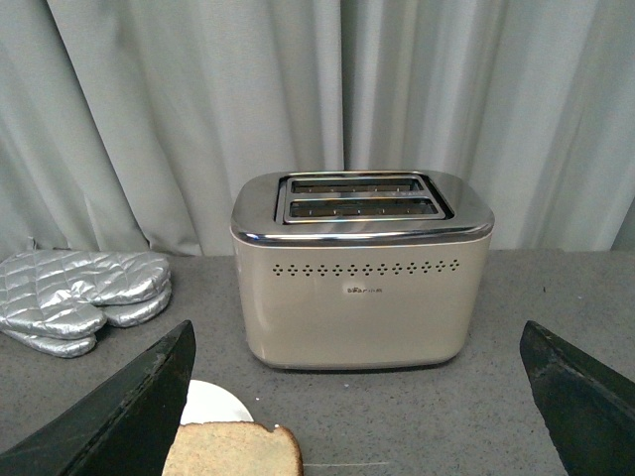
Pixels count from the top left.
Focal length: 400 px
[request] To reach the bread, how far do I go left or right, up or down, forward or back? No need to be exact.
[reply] 76 mm left; 252 mm down; 127 mm forward
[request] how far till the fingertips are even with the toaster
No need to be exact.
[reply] 216 mm
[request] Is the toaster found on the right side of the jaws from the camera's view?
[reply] yes
